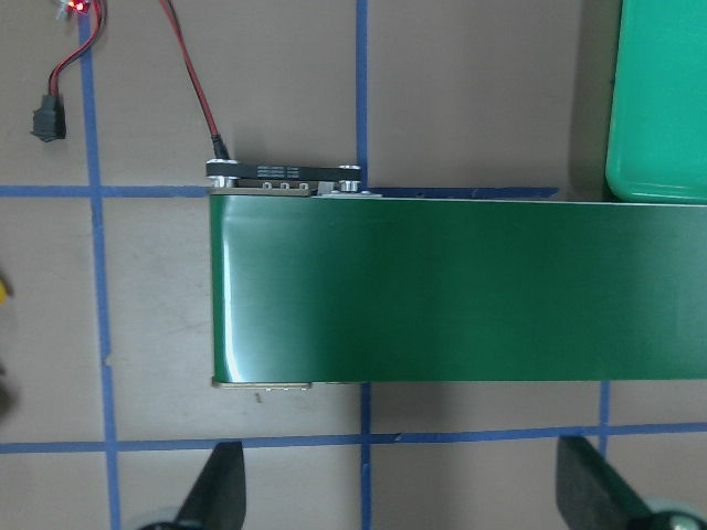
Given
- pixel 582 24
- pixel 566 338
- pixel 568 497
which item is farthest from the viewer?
pixel 582 24

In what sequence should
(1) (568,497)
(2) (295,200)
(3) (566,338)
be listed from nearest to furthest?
(1) (568,497) < (2) (295,200) < (3) (566,338)

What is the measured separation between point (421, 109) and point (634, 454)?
0.409 m

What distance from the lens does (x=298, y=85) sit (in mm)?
461

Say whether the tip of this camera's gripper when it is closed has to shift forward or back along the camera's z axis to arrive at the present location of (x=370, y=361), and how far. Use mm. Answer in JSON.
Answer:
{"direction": "forward", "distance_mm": 256}

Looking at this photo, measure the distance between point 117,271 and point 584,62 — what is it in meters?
0.473

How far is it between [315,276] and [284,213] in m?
0.055

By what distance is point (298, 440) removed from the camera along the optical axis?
1.635ft

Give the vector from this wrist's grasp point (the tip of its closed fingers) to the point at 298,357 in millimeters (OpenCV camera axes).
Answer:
(-59, 15, 251)

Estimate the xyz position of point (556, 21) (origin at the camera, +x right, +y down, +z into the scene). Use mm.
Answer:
(183, -226, 470)

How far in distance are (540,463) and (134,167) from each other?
485 mm

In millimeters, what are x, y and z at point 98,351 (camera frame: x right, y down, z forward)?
(-239, 79, 476)

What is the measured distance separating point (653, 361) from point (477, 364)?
15.3 cm

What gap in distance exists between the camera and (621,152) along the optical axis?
0.485 meters

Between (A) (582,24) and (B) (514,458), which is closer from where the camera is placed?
(A) (582,24)

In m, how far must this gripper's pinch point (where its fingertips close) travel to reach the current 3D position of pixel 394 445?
0.366

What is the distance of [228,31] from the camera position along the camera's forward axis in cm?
45.2

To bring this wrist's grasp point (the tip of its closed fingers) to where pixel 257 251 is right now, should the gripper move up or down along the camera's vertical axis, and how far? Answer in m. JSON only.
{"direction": "up", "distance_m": 0.070}

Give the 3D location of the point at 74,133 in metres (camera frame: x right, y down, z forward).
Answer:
(-0.249, -0.119, 0.453)

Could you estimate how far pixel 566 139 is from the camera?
48.3 centimetres

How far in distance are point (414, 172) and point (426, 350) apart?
0.547 ft

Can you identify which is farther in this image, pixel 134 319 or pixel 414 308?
pixel 134 319

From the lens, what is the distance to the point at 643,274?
42.4 cm

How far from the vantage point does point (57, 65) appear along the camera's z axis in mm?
443

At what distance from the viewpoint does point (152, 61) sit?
45.0cm

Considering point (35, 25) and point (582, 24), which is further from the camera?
point (582, 24)

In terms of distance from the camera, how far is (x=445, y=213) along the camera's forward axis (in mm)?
407
